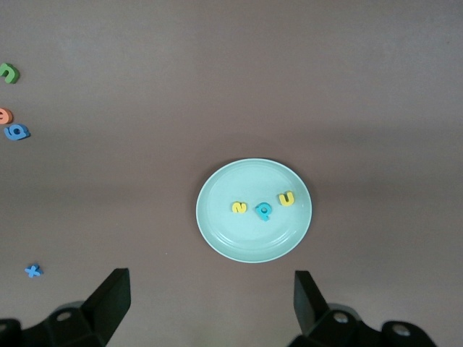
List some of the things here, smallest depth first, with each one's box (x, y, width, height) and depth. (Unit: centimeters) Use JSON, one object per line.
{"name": "orange letter", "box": [0, 108, 13, 16], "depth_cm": 45.3}
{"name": "light blue letter", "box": [4, 124, 26, 16], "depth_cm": 46.5}
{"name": "yellow letter", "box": [279, 191, 15, 16], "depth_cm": 48.9}
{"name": "yellow letter", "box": [232, 202, 15, 11], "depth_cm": 49.4}
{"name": "light blue letter", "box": [255, 202, 17, 19], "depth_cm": 49.9}
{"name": "turquoise plate", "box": [196, 158, 116, 105], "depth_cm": 50.1}

